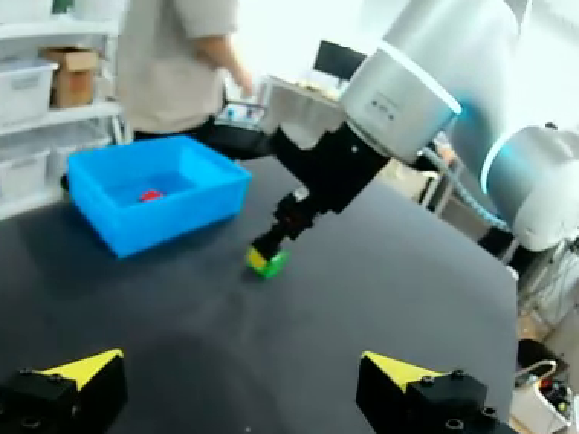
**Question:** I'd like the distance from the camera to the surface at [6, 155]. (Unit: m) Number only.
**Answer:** 1.021

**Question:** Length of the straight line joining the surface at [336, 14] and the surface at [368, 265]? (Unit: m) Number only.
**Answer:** 3.507

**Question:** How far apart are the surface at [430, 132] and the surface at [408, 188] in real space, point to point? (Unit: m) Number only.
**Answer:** 1.729

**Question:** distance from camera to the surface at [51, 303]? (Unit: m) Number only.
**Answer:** 0.253

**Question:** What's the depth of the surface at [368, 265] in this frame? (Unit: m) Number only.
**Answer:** 0.519

